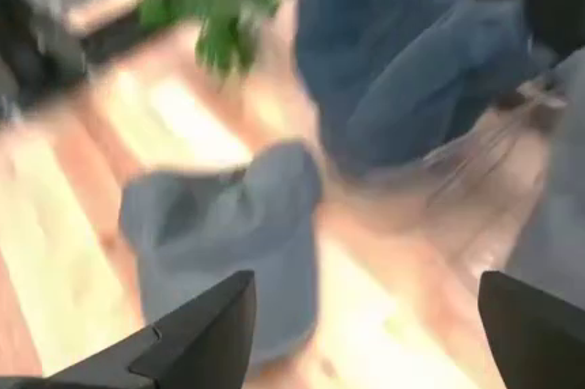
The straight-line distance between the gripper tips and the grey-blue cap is 25.5 centimeters.
